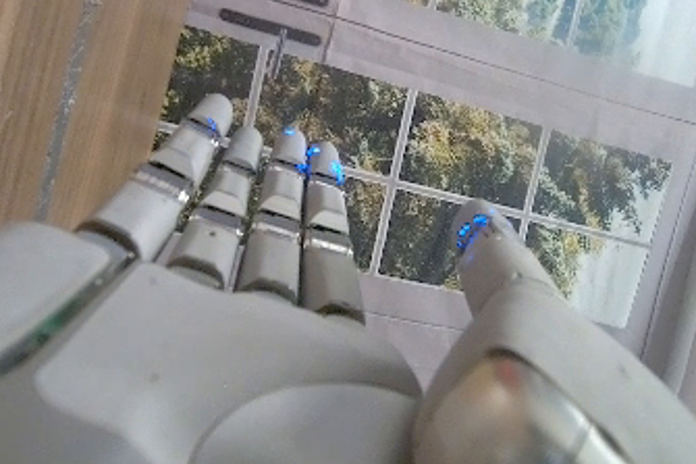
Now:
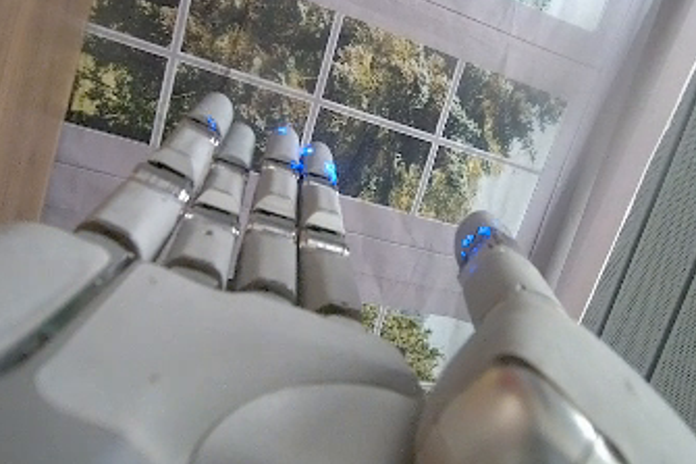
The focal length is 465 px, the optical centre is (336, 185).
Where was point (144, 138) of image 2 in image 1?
hidden
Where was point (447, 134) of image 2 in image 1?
[538, 209]
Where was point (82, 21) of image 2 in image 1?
[154, 120]
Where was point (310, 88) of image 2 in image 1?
[385, 170]
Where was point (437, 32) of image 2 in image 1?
[518, 100]
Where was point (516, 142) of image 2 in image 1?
[616, 213]
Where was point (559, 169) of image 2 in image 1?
[669, 239]
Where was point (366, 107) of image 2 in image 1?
[446, 185]
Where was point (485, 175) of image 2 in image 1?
[584, 252]
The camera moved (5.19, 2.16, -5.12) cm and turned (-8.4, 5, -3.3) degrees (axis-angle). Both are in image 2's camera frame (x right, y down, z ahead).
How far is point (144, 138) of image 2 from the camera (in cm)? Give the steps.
Same point in image 1: hidden, so can't triangulate
Estimated depth ≈ 62.2 cm
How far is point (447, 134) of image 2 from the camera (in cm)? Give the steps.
Same point in image 1: (538, 209)
Lens distortion: small
Corrected for the turn = (538, 209) rotated by (8.4, -5, 3.3) degrees = (492, 151)
Shift in x = 492 - 447 = 45 px
Pixels from centre = 492 - 336 = 156 px
Depth = (focal length × move right - pixels from centre × move ahead) / shift = (465 × 5.19 - 156 × (-5.12)) / 45 = (2413.35 - (-798.72)) / 45 = 3212.07 / 45 = 71.4 cm
